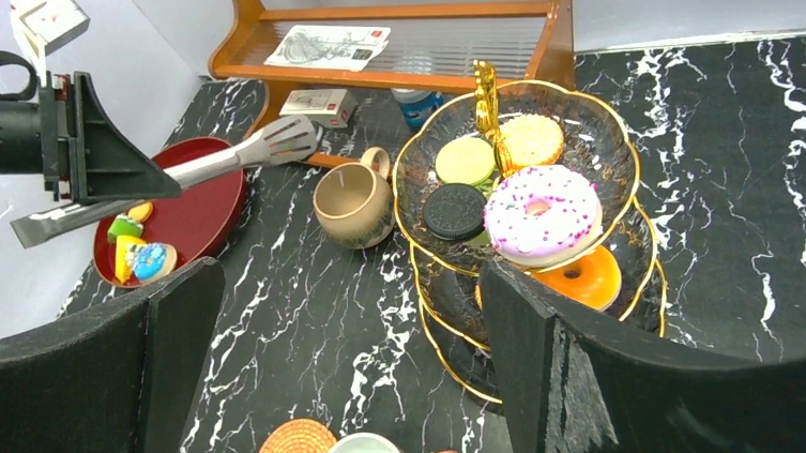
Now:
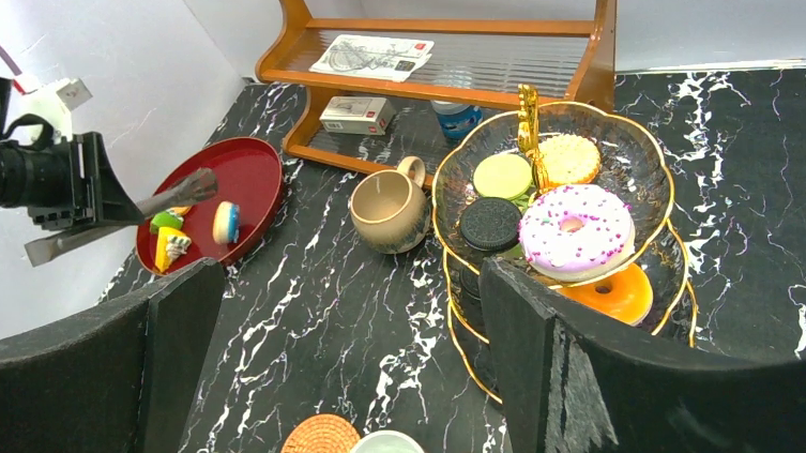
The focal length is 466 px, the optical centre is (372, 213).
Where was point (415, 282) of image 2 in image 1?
[385, 276]
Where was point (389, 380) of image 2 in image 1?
[363, 379]
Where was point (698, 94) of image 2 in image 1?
[656, 71]
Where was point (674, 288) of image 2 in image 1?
[644, 267]
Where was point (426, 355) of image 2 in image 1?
[400, 350]
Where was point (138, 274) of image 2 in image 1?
[98, 287]
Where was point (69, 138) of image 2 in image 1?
moved
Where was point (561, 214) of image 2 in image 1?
[526, 197]
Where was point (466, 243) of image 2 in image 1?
[430, 233]
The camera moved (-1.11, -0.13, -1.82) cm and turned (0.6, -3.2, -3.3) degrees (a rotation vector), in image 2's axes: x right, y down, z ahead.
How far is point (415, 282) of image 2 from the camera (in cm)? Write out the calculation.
Same point in image 1: (385, 276)
Lens distortion: small
Without the rotation = (385, 276) rotated by (-0.6, 3.2, 3.3) degrees = (407, 283)
Parallax in x = 407 - 415 = -8 px, too small to triangulate
Depth by eye ~ 60.1 cm
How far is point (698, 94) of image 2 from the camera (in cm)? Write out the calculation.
Same point in image 1: (656, 71)
Lens distortion: small
Without the rotation = (656, 71) rotated by (-0.6, 3.2, 3.3) degrees = (700, 89)
Parallax in y = 89 - 94 = -5 px, too small to triangulate
Depth by eye ~ 60.5 cm
